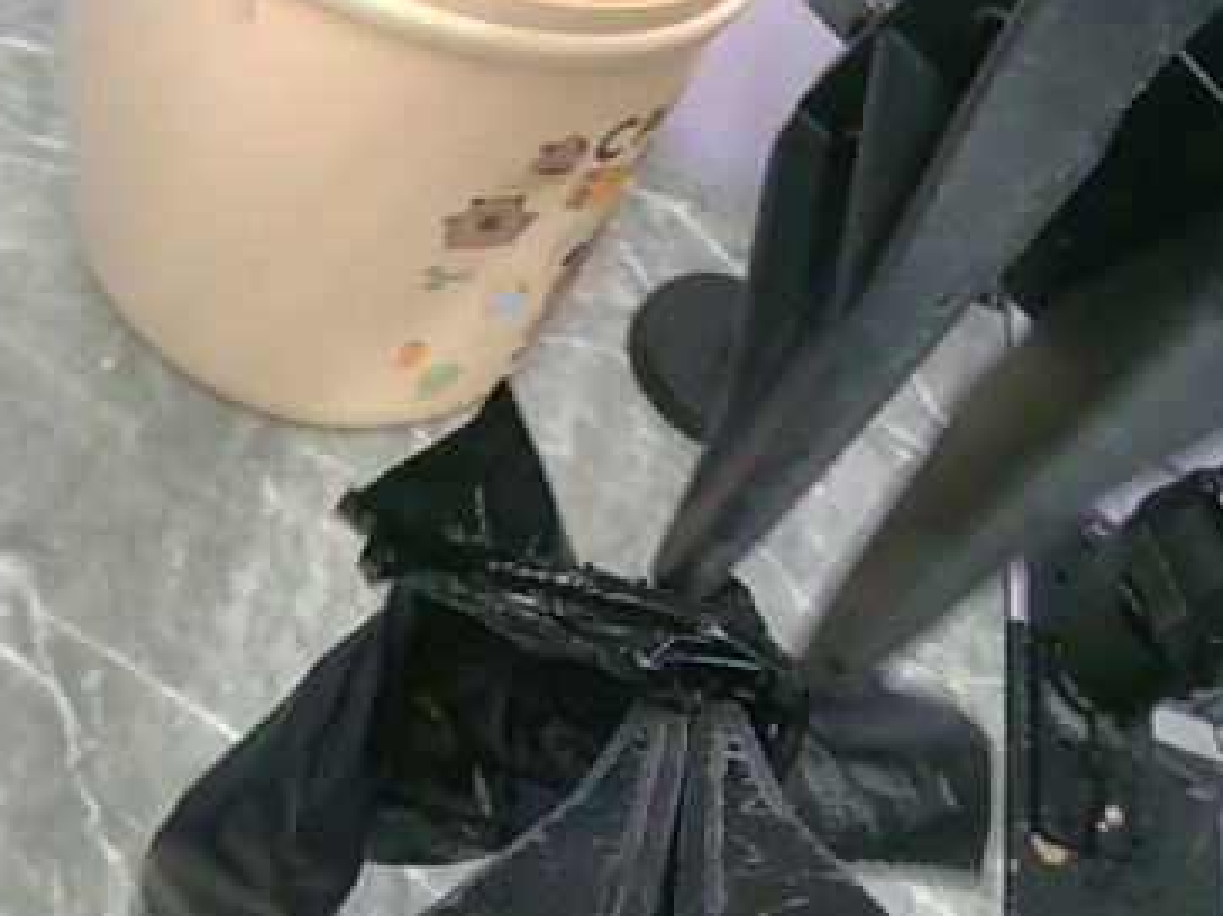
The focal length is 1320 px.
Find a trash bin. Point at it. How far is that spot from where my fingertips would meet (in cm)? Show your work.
Where the fingertips would meet: at (697, 728), depth ≈ 14.9 cm
Trash bin: at (399, 5), depth ≈ 36.6 cm
Ahead = object depth - fingertip depth = 36.6 - 14.9 = 21.7 cm
Right of the fingertips ≈ -9.2 cm
Down from the fingertips ≈ -17.6 cm
Straight-line distance = sqrt(ahead^2 + right^2 + down^2) = sqrt(21.7^2 + (-9.2)^2 + (-17.6)^2) = 29.4 cm
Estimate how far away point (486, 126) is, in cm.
41.2
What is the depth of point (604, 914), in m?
0.09
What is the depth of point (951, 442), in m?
0.18
